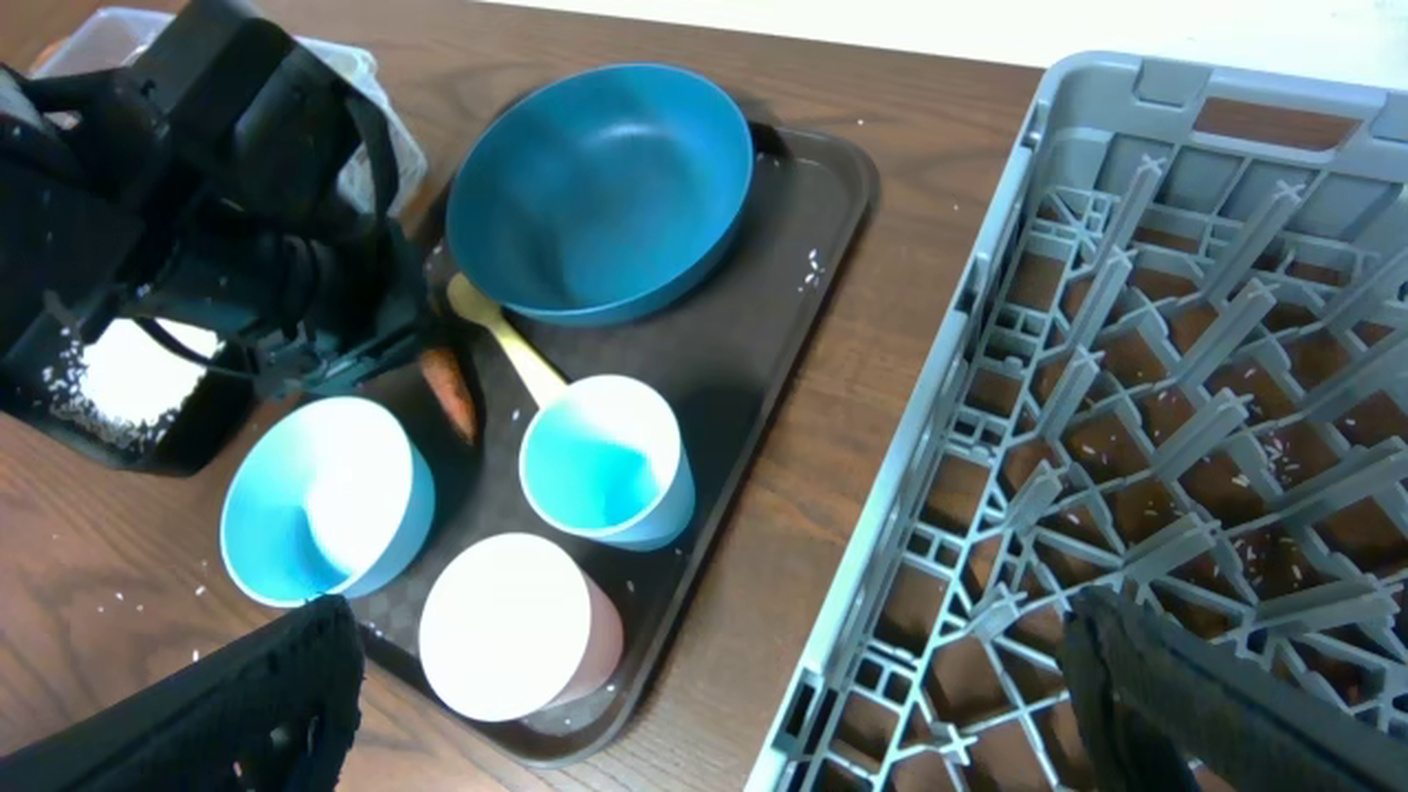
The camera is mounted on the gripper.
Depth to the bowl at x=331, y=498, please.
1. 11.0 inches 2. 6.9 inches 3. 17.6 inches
3.
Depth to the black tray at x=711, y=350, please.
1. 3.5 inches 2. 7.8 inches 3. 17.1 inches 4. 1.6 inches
3.
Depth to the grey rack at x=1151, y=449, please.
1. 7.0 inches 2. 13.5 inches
2.
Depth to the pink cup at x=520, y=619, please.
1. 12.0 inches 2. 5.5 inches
1.
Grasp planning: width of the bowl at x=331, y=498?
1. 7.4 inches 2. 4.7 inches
2.
